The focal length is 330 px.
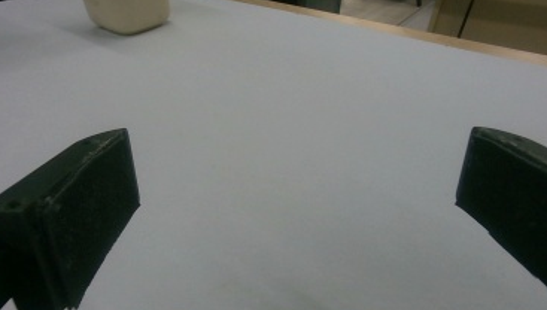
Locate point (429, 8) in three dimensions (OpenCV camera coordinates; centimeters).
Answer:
(147.3, -138.3, 299.7)

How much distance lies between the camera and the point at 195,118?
25.0 cm

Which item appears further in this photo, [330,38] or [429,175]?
[330,38]

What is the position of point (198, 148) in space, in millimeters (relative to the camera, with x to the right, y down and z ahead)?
(-51, -5, 222)

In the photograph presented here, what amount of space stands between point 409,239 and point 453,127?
118 mm

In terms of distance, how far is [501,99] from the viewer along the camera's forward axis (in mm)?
270

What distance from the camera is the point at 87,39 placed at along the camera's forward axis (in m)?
0.374

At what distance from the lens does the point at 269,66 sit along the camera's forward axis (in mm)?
322

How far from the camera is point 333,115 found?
25.2 cm

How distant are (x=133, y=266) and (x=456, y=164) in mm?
196

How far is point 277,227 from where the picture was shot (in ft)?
0.559

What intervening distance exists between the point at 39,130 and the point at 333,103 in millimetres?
225

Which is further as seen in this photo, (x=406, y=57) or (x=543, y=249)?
(x=406, y=57)

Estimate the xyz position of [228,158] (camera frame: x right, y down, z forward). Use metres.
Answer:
(-0.029, 0.002, 0.212)

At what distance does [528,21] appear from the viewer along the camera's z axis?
1229 mm

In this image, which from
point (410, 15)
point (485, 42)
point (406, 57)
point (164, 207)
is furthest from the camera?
point (410, 15)

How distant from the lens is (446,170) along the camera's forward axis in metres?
0.203

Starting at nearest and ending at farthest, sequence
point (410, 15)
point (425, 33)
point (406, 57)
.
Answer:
point (406, 57) < point (425, 33) < point (410, 15)

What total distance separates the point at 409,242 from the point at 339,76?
0.185 metres

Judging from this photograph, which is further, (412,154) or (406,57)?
(406,57)

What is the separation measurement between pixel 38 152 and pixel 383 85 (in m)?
0.276

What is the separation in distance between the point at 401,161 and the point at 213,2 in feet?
1.371

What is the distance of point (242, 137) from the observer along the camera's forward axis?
0.756 feet
